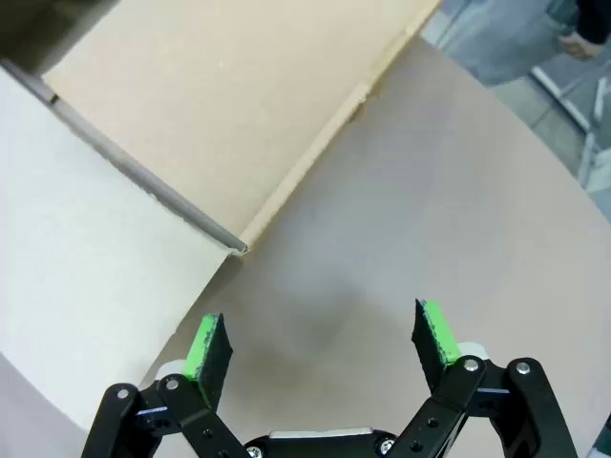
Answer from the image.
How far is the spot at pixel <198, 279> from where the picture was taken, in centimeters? 14 cm
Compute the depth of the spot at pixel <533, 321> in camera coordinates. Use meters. 0.27 m
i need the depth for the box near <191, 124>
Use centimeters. 13 cm
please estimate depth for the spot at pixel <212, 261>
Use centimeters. 14 cm
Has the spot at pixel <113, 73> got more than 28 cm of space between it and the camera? Nope
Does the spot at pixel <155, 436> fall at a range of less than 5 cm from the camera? Nope
